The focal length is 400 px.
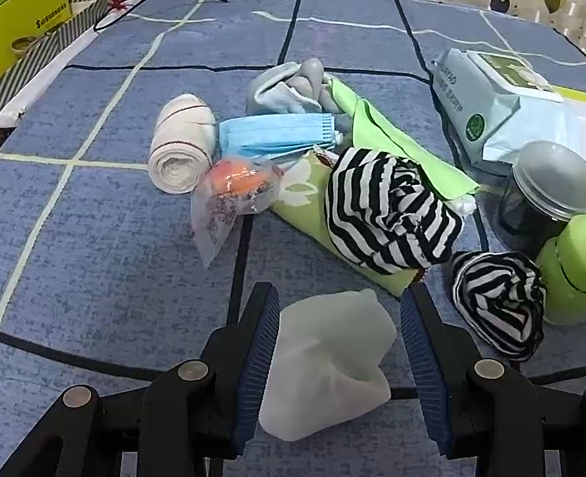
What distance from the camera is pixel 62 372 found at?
7.68 inches

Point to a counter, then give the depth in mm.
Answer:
(93, 251), 247 mm

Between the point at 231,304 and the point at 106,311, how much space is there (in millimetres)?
79

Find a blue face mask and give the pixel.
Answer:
(274, 137)

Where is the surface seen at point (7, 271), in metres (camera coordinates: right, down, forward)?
(-0.207, 0.030, 0.232)

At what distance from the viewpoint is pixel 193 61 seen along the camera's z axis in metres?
0.403

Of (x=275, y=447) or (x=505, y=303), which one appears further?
(x=505, y=303)

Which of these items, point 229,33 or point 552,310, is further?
point 229,33

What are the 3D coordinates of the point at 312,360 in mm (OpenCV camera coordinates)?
(7, 53, 166)

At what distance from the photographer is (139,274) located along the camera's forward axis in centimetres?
23.8

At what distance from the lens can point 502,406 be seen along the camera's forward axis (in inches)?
2.58

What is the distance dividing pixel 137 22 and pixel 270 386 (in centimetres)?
52.5

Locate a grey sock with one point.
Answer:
(287, 86)

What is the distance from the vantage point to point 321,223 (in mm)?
239

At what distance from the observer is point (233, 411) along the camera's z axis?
75mm

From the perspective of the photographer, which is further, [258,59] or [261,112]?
[258,59]

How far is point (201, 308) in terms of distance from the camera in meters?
0.226

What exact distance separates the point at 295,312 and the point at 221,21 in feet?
1.418

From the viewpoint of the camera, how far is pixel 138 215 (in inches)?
10.53

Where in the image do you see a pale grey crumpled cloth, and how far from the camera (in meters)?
[326, 367], 0.166 meters

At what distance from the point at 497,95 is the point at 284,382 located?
0.264 metres
